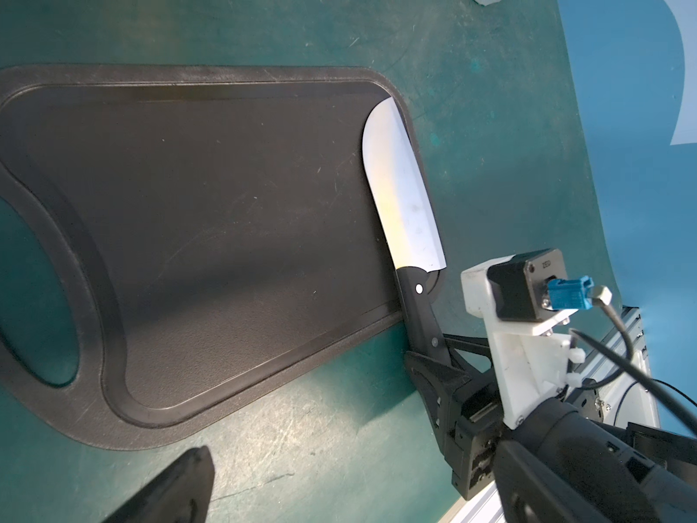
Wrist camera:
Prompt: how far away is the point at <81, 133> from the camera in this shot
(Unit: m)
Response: 0.17 m

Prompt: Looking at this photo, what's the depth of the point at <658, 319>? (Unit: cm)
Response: 49 cm

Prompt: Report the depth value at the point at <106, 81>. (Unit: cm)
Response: 18 cm

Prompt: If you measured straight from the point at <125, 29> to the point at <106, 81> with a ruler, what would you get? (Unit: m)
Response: 0.03 m

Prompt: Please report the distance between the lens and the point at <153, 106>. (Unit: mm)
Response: 185 mm

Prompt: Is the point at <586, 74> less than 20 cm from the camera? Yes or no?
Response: no

